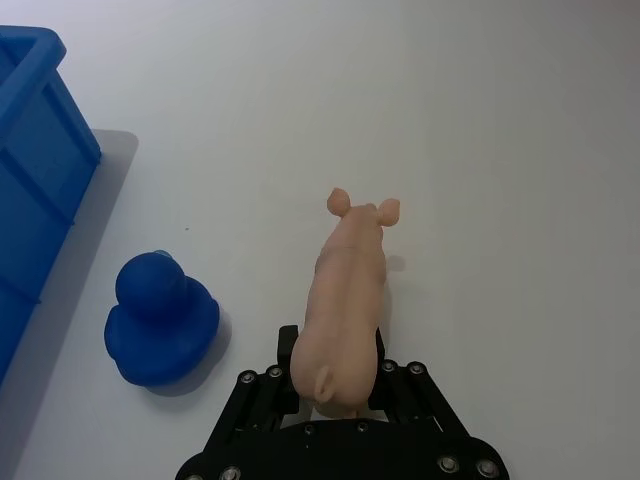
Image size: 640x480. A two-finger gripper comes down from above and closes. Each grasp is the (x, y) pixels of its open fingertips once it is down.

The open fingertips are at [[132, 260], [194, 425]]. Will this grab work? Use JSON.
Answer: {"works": true}

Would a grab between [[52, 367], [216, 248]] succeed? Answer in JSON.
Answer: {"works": true}

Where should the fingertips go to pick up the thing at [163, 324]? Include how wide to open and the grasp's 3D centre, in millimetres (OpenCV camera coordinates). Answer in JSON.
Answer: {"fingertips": [[81, 300], [234, 382]], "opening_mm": 79, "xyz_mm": [-68, 41, 162]}

